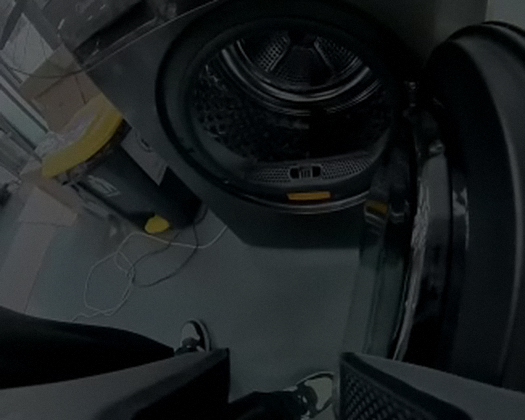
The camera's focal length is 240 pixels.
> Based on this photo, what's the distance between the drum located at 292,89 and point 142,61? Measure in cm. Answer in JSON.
{"estimate_cm": 55.6}
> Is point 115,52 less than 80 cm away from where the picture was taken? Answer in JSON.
{"estimate": true}
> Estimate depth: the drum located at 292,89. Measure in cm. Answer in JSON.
{"estimate_cm": 78.1}
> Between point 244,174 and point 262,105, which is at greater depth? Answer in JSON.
{"estimate": "point 262,105"}
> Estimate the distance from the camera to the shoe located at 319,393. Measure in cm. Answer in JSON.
{"estimate_cm": 50.3}
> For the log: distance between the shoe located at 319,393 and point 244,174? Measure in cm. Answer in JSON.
{"estimate_cm": 58.0}
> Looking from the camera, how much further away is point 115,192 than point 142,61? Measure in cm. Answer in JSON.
{"estimate_cm": 47.7}
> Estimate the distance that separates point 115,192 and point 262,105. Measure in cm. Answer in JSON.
{"estimate_cm": 59.1}
